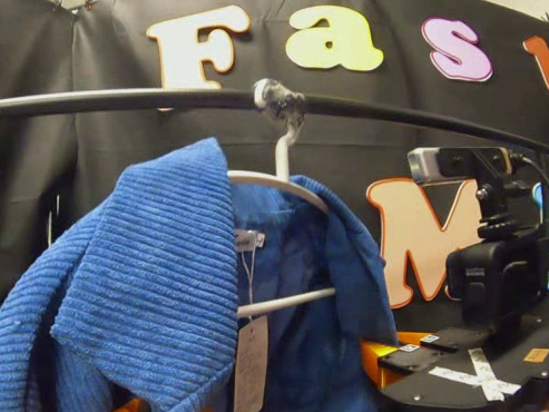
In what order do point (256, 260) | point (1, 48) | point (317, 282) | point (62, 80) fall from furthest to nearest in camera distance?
1. point (62, 80)
2. point (1, 48)
3. point (317, 282)
4. point (256, 260)

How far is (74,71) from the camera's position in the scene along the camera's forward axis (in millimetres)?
861

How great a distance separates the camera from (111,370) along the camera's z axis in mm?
84

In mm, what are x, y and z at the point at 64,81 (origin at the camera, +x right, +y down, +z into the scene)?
(-565, -426, 832)

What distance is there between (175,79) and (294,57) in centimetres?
29.5

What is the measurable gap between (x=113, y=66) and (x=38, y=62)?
0.21m

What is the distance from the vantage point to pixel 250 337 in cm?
22.5

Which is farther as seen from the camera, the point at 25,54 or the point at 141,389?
the point at 25,54

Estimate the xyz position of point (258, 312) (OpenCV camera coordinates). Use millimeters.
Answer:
(-8, 79, 225)

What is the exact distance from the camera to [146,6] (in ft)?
2.83

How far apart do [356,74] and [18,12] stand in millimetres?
879

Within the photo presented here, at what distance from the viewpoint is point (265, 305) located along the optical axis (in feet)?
0.75

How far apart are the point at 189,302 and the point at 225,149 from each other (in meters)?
0.68

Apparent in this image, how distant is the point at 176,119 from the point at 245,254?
649mm

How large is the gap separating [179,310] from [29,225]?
2.431 feet

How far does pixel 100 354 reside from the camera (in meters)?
0.08

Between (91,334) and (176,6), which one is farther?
(176,6)

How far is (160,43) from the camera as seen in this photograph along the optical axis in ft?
2.71

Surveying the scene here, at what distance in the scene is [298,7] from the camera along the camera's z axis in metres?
0.80

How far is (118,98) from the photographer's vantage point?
21.6 centimetres

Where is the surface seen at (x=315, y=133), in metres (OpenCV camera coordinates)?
(0.092, -0.171, 0.733)

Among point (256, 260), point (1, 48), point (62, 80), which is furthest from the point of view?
point (62, 80)

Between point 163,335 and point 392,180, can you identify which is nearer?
point 163,335
